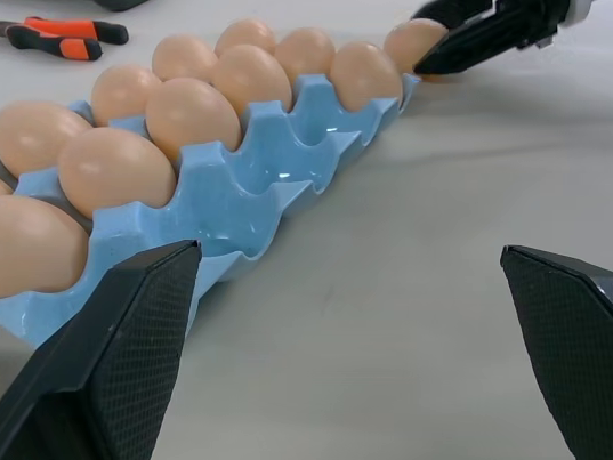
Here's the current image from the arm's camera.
| the spot at (394, 115) distance from viewpoint | 26.4 cm |
| sensor-to-spot at (23, 256) distance | 14.4 cm |
| the spot at (218, 126) range from camera | 19.3 cm |
| depth reading for the spot at (388, 86) | 25.6 cm |
